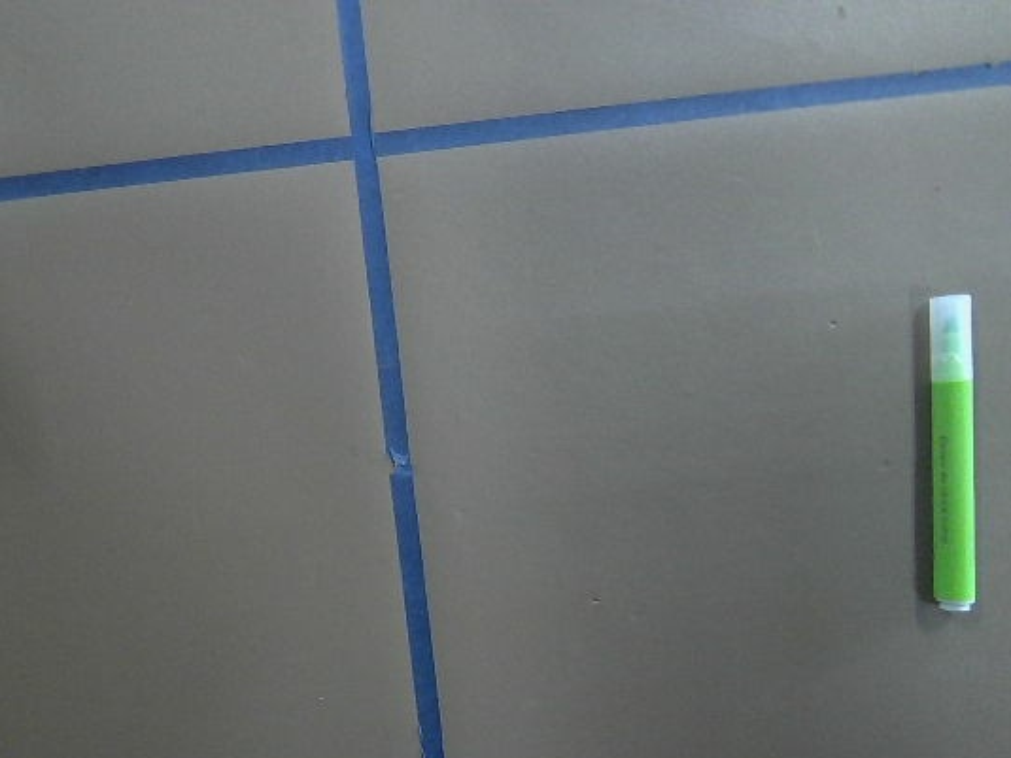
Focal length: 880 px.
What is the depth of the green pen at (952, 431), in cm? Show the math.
Actual size: about 13.5 cm
Edges: (950, 295), (955, 609)
Apparent size = sqrt((955 - 950)^2 + (609 - 295)^2) = 314 px
Distance from the camera = focal length * actual size / apparent size = 880 * 13.5 / 314 = 37.8 cm
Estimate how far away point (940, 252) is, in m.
0.374
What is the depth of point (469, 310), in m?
0.377
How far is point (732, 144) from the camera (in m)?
0.372
